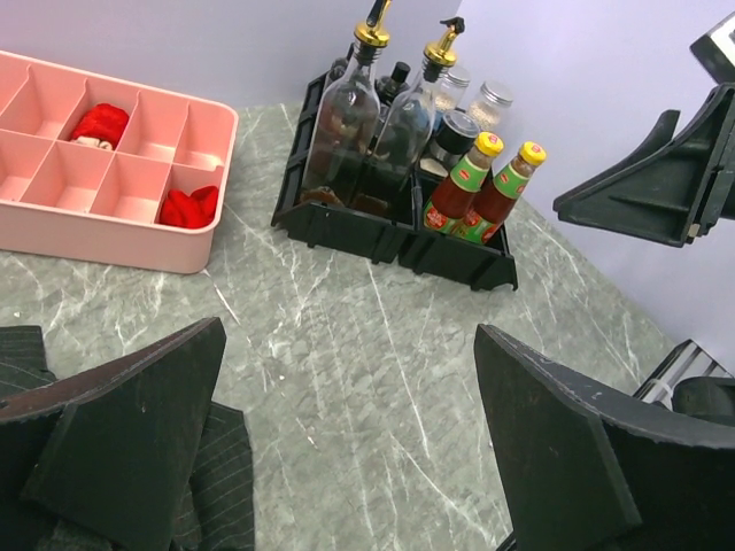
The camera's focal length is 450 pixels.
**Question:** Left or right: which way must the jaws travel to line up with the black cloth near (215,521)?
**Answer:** left

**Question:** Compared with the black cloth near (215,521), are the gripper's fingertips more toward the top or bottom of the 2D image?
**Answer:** top

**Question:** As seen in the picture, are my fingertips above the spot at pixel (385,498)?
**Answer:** yes

